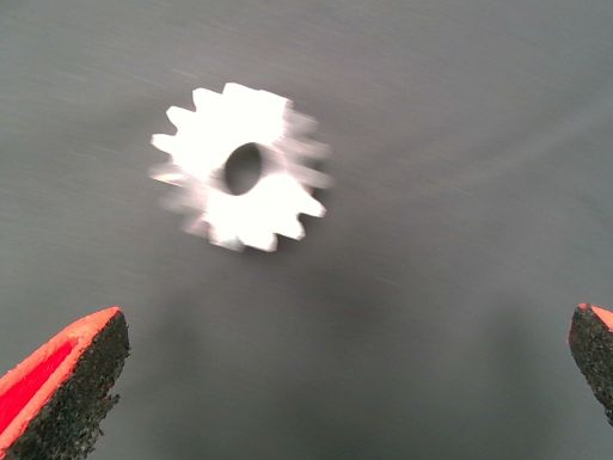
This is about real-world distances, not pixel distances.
the point at <471, 207> distance from the point at <394, 332>: 46 mm
the point at <7, 87> distance from the point at <183, 351>: 91 mm
the point at <458, 171> distance from the point at <104, 66>: 110 mm
depth to the point at <394, 332>: 146 mm
